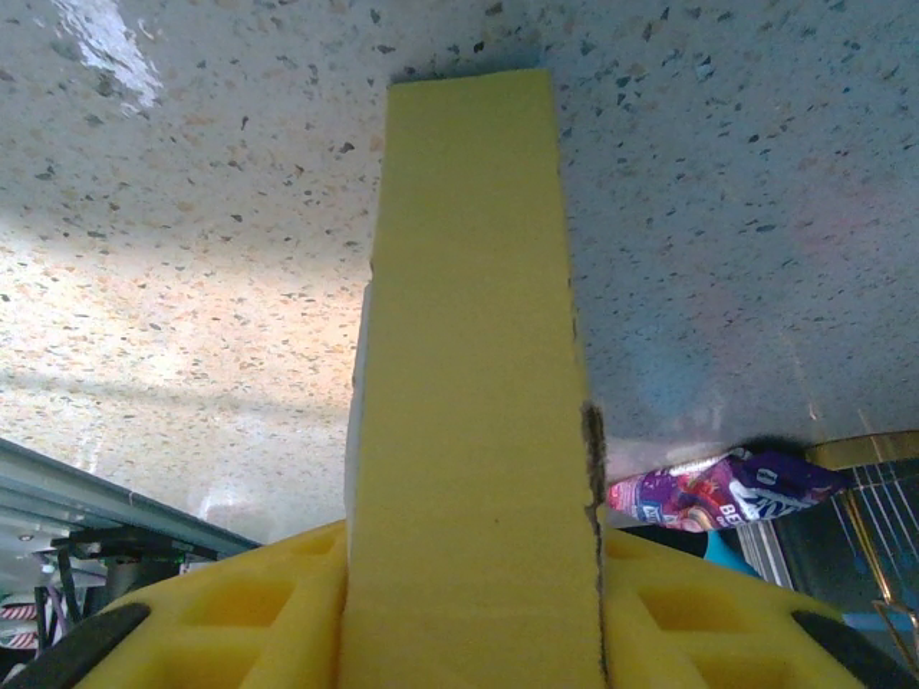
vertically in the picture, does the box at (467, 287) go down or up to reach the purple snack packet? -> down
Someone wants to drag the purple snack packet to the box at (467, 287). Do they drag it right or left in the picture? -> left
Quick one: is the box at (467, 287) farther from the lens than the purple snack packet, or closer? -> closer
